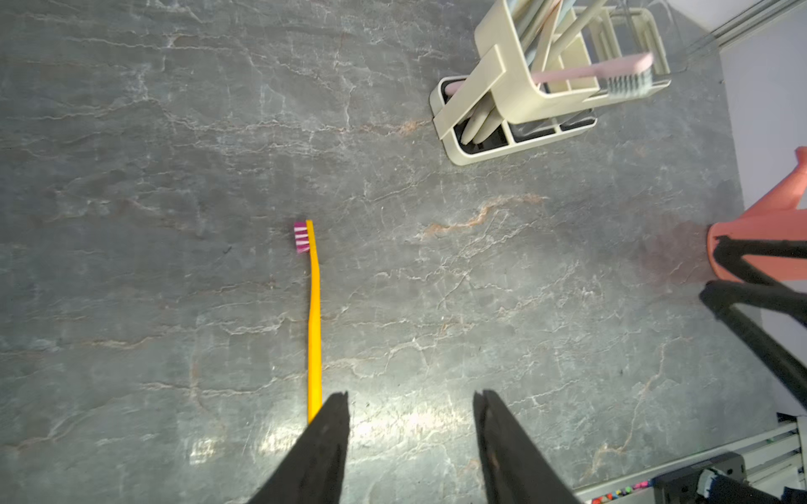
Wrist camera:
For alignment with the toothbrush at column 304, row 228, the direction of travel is left.
